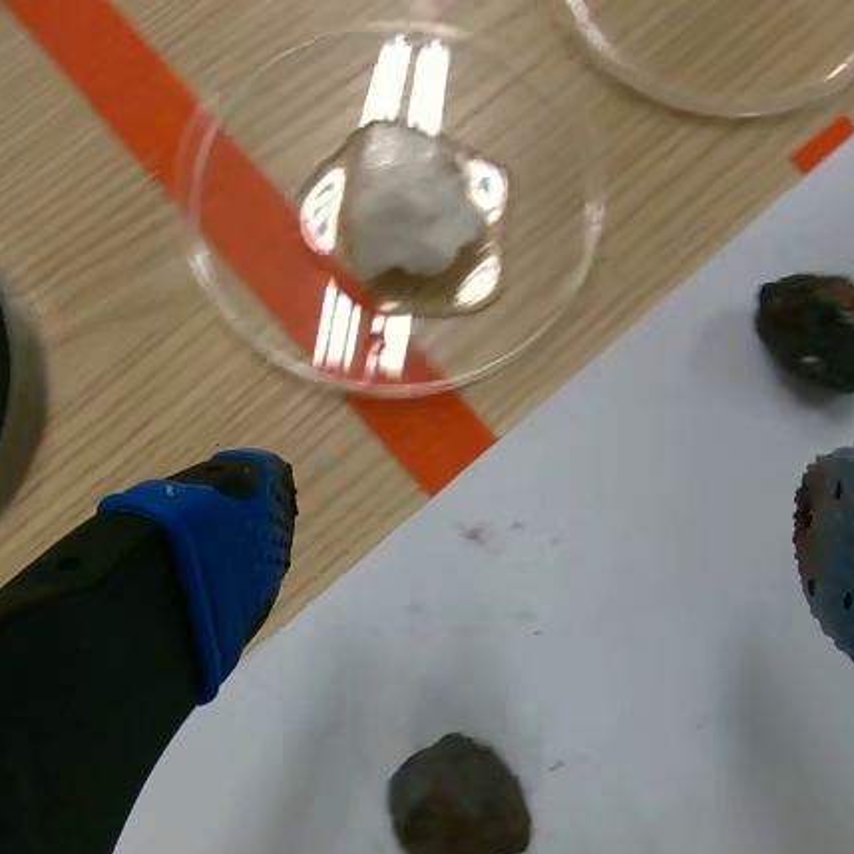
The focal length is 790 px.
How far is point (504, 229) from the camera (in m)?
0.176
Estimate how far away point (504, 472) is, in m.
0.167
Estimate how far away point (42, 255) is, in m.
0.172
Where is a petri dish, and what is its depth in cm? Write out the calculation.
Position in the image: (267, 160)
Edge pixels: (242, 334), (538, 85)
Size in the image = √((538 − 242)² + (334 − 85)²) = 387 px
True size ≈ 9.0 cm
Distance from the camera = focal length × true size / size in the image = 790 × 9.0 / 387 = 18.4 cm
